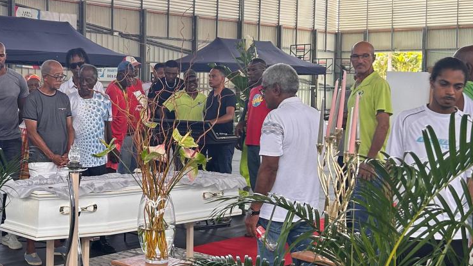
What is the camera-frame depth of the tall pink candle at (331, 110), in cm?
300.6
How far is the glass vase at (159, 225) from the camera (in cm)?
328.1
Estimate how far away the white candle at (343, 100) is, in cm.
292.2
